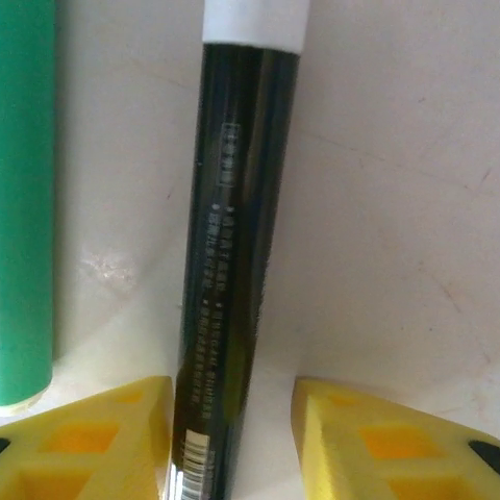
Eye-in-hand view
Operator: You're trying to reach the green marker near (1, 36). Move left or right?
[1] right
[2] left
Robot: 2
Operator: Relative to the gripper, how far over to the left or right is the black plastic pen near (254, 36)?
Robot: 0.2cm to the right
